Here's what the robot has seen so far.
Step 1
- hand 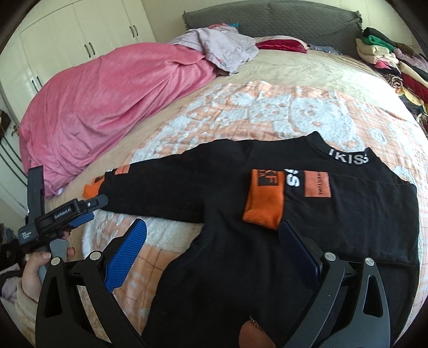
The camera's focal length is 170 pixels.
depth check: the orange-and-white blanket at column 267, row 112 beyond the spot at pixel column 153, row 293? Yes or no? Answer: yes
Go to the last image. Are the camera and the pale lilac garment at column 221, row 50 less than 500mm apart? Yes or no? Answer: no
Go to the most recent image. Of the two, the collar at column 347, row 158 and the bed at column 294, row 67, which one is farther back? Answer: bed
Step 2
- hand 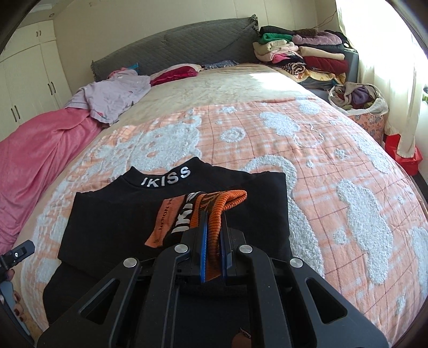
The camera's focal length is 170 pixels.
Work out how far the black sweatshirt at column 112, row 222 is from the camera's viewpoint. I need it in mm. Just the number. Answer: 212
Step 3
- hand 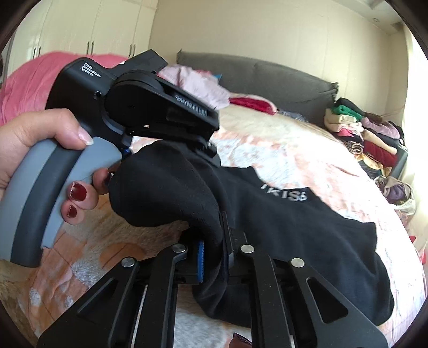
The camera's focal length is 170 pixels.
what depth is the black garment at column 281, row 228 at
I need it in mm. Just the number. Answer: 188
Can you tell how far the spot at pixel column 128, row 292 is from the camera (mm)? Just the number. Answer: 48
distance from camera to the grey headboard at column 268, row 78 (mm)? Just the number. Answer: 1623
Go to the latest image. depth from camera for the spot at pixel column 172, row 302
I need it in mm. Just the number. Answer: 47
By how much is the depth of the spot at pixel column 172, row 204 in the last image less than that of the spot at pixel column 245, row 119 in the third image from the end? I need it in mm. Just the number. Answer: 286
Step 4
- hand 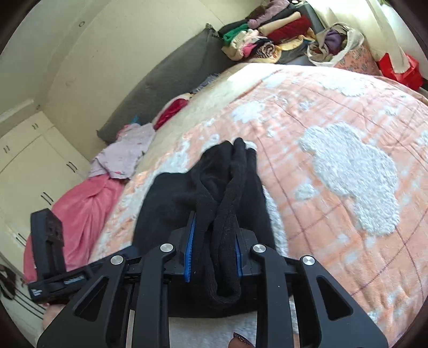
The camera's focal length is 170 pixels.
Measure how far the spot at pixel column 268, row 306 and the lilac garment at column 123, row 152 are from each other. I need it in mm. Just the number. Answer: 1198
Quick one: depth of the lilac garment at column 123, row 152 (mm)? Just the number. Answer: 1028
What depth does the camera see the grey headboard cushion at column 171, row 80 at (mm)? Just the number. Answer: 1679
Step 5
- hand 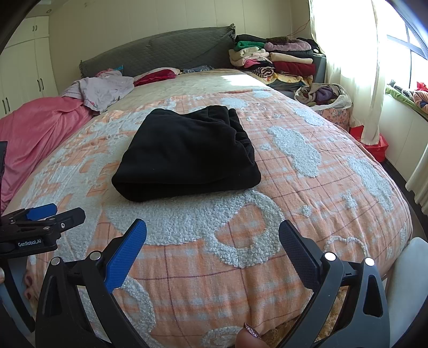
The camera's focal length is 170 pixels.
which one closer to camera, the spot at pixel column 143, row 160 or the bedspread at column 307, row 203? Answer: bedspread at column 307, row 203
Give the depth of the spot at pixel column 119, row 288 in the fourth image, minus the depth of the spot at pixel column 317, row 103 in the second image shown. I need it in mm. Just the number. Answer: -415
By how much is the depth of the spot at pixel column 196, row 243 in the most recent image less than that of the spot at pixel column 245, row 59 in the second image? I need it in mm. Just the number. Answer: 1277
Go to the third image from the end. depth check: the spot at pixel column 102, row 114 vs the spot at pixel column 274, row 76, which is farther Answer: spot at pixel column 274, row 76
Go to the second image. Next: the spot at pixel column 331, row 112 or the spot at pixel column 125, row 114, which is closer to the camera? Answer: spot at pixel column 331, row 112
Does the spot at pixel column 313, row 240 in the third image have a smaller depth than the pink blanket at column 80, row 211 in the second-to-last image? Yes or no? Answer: yes
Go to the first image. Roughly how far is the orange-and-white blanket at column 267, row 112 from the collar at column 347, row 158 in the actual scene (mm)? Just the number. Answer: 227
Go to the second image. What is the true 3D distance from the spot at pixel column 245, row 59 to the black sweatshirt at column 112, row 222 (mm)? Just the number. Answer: 1912
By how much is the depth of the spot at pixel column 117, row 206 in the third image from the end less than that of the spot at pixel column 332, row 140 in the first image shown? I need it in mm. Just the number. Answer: 184
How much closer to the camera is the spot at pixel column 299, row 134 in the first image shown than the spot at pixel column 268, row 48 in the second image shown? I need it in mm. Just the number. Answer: 792
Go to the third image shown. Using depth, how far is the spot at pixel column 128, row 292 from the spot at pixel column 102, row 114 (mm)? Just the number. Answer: 104
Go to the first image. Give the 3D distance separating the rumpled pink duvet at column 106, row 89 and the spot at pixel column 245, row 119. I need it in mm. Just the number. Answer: 426
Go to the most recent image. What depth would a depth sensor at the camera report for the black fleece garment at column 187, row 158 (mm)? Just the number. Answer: 224
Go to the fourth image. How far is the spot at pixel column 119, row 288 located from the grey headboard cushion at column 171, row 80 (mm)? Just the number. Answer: 2065
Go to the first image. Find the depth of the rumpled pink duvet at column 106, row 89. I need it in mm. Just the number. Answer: 376
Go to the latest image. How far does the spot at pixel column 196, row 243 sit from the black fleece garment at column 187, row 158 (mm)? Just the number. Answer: 113
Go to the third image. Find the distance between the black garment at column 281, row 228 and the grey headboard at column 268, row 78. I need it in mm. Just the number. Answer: 1970
